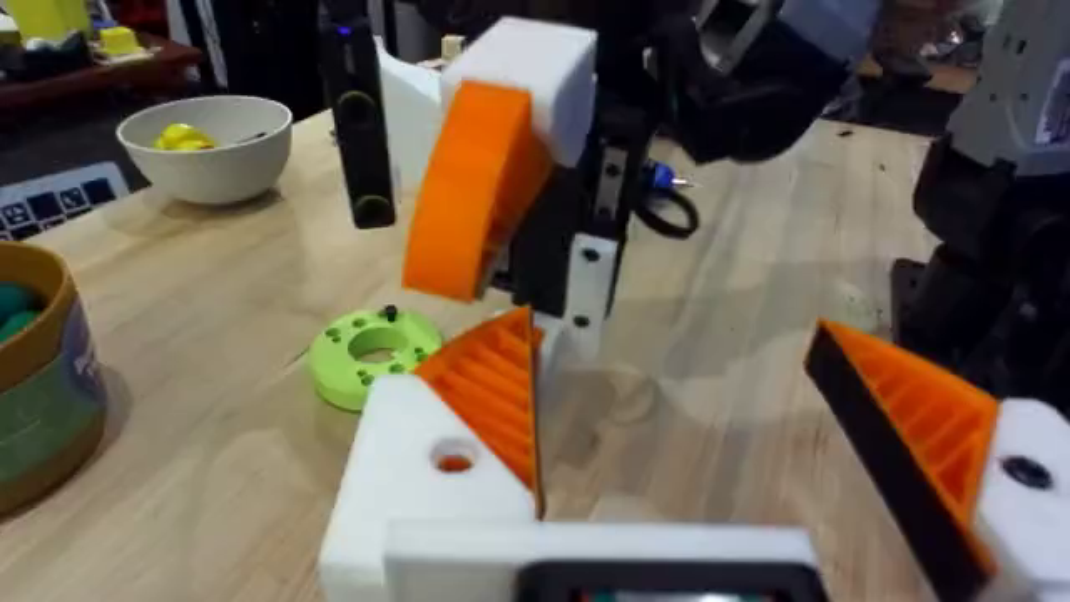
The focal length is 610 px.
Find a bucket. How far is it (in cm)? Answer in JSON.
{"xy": [34, 385], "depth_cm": 29.7}
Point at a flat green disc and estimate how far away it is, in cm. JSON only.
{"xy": [377, 355], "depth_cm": 42.5}
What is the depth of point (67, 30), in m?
1.292
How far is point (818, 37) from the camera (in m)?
0.281
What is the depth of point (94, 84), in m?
1.276
